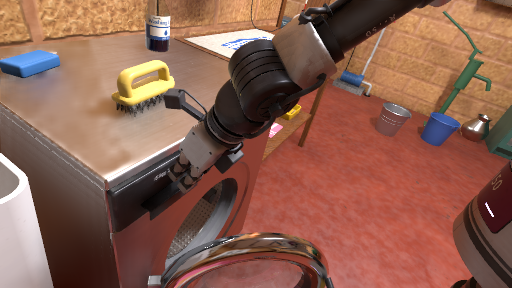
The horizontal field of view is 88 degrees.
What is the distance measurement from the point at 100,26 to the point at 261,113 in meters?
0.903

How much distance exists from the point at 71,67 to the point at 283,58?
594 millimetres

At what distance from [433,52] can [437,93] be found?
0.493m

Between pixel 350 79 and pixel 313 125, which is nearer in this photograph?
pixel 313 125

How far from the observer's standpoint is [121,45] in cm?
81.9

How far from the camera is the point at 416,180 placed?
2107 millimetres

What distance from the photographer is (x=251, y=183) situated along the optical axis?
1.026 meters

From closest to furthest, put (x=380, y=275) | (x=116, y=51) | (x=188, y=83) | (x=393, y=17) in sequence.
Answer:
(x=393, y=17)
(x=188, y=83)
(x=116, y=51)
(x=380, y=275)

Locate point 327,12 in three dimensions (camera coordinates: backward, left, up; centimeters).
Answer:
(-25.6, -6.9, 12.7)

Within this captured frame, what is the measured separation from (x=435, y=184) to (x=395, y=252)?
3.163 feet

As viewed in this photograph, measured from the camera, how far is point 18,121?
0.456 meters

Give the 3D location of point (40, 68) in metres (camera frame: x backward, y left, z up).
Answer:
(-0.577, 0.470, 0.165)

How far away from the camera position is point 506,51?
276.7 cm

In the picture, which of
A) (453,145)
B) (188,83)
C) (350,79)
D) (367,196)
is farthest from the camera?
(350,79)

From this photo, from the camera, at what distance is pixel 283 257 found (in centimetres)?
58.5

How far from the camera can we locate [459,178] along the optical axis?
89.43 inches

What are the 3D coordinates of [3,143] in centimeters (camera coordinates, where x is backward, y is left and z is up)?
(-55.5, 53.0, 0.1)

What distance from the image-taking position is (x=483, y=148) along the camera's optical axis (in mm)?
2902

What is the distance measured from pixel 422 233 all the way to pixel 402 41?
8.138 feet

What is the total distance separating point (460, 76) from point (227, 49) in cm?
275.4

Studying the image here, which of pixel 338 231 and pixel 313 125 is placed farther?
pixel 313 125

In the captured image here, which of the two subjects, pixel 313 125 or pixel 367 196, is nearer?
pixel 367 196

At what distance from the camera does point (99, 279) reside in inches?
23.80
